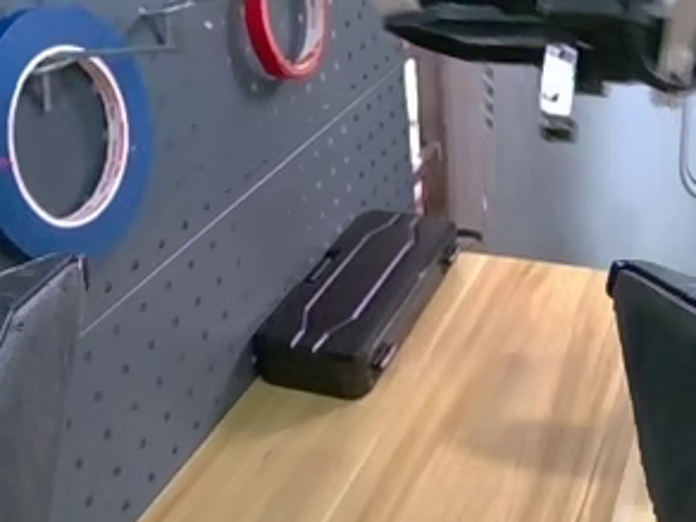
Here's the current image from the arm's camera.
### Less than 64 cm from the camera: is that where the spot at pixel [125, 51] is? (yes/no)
Yes.

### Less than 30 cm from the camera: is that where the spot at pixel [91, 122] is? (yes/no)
No.

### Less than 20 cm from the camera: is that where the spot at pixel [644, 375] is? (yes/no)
Yes.

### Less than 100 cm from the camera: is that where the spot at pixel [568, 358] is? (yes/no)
Yes.

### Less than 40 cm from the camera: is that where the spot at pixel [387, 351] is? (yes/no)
No.

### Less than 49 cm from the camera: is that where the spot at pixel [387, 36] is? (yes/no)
No.

